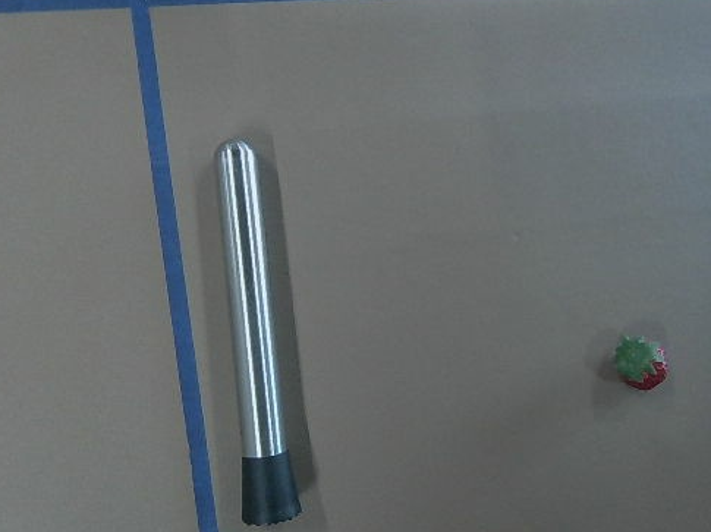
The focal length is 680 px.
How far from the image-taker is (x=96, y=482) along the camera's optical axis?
37.3 centimetres

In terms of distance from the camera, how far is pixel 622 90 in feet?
1.442

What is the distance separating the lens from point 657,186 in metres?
0.441

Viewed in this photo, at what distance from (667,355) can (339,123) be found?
258 millimetres

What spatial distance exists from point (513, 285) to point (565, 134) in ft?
0.338

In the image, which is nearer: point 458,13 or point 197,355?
point 197,355

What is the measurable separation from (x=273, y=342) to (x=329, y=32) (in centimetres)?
18.5

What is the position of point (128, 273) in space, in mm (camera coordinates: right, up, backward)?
(-125, -4, -380)

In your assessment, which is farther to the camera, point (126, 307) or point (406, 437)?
point (406, 437)

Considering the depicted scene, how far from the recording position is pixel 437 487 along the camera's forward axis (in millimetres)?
406

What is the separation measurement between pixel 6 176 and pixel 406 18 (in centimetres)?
24.4

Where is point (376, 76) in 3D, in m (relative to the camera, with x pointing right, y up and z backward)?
(0.012, 0.114, -0.410)

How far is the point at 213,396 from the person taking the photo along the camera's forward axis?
38.5cm

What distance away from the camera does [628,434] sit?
0.430 meters

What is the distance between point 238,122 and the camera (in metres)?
0.395

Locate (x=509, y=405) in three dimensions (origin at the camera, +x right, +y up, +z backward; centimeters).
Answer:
(9.5, -8.6, -41.6)

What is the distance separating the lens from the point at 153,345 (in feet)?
1.250

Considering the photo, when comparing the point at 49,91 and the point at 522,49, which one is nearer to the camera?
the point at 49,91

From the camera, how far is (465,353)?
41.3cm

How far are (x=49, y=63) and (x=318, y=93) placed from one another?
0.147 metres

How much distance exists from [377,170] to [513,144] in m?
0.090
